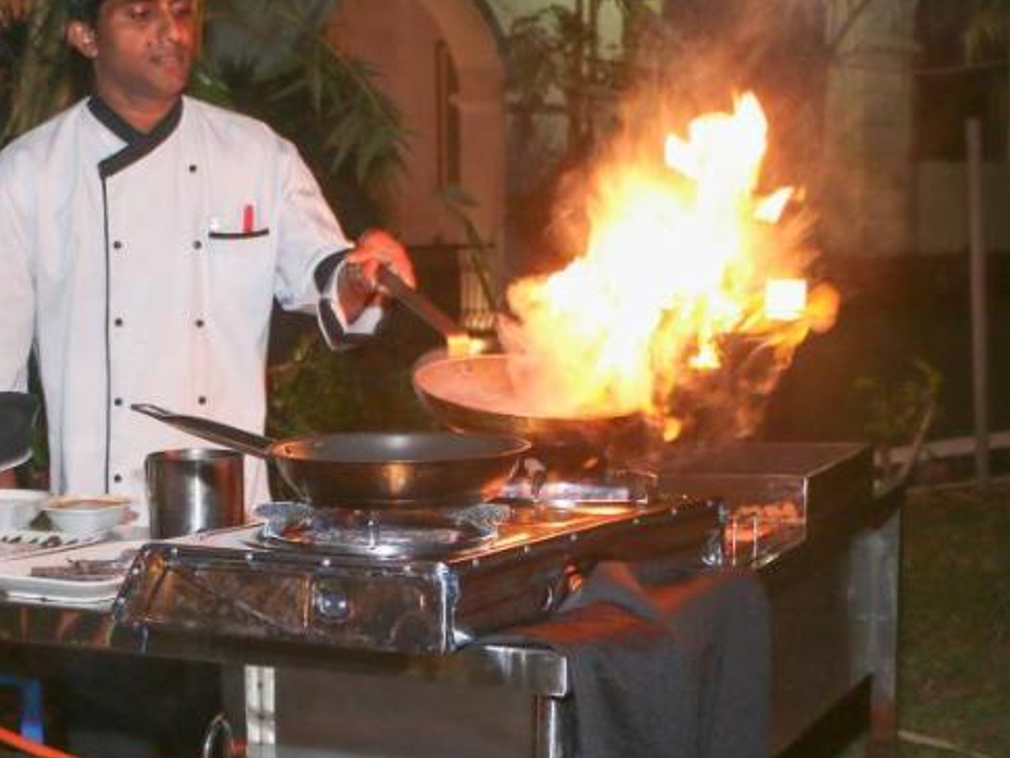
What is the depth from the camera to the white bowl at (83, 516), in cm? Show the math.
Edges: (43, 517), (134, 514)
True size parallel to the image plane ≈ 13.1 cm
Apparent size = sqrt((134 - 43)^2 + (517 - 514)^2) = 91 px
Focal length ≈ 1910 px
Depth = focal length * true size / apparent size = 1910 * 13.1 / 91 = 275.0 cm
